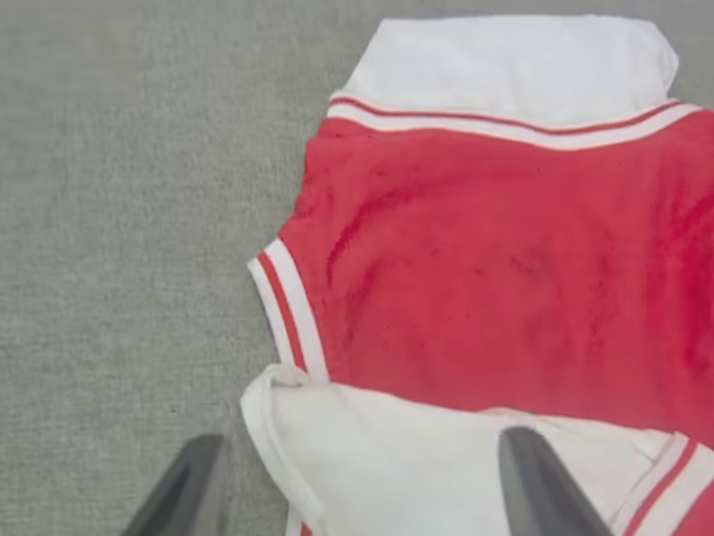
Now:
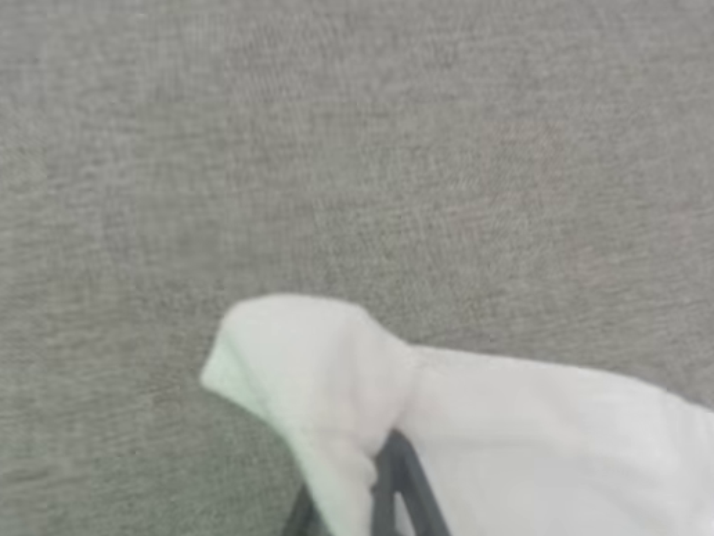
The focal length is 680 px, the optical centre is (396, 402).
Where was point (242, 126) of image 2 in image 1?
[360, 37]
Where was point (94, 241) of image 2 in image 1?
[292, 70]
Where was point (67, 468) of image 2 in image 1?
[277, 149]
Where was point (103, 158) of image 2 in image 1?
[295, 43]
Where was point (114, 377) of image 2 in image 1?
[300, 118]
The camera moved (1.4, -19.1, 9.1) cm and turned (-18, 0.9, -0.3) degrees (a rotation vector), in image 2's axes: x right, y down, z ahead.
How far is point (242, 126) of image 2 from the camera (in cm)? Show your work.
Same point in image 1: (360, 37)
Lens distortion: small
With the camera's turn undone = (360, 37) rotated by (18, -0.9, 0.3) degrees = (341, -309)
Disparity in y = -309 − 126 = -435 px
Pixels from centre = -309 − 402 = -711 px
Depth = (focal length × move down − pixels from centre × move ahead) ÷ disparity = (680 × (-19.1) − (-711) × 9.1) ÷ (-435) = (-12988 − (-6470.1)) ÷ (-435) = -6517.9 ÷ (-435) = 15.0 cm
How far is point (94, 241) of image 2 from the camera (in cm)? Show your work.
Same point in image 1: (292, 70)
Lens distortion: small
With the camera's turn undone = (292, 70) rotated by (18, -0.9, 0.3) degrees = (256, -258)
Disparity in y = -258 − 241 = -499 px
Pixels from centre = -258 − 402 = -660 px
Depth = (focal length × move down − pixels from centre × move ahead) ÷ disparity = (680 × (-19.1) − (-660) × 9.1) ÷ (-499) = (-12988 − (-6006)) ÷ (-499) = -6982 ÷ (-499) = 14.0 cm
